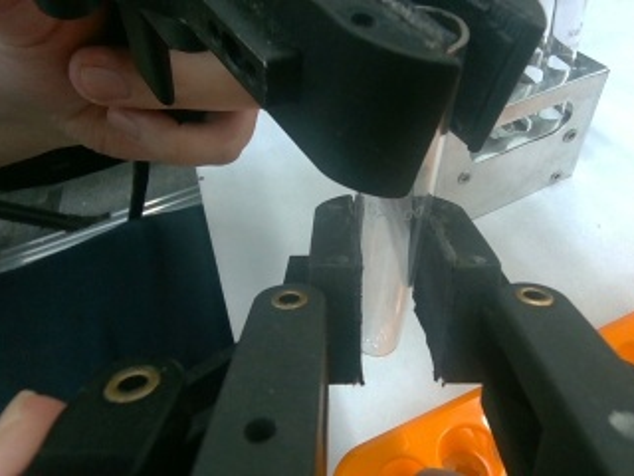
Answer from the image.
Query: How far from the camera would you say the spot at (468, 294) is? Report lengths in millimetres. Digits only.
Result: 77
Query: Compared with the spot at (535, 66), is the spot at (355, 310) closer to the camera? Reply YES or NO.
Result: YES
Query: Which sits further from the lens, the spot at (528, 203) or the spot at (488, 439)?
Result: spot at (528, 203)
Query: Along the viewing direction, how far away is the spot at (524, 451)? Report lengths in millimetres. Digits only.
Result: 64
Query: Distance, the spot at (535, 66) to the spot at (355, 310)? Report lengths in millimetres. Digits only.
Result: 203
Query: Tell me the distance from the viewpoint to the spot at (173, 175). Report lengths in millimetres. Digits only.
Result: 1378
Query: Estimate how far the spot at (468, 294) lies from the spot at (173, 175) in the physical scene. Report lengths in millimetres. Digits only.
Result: 1398
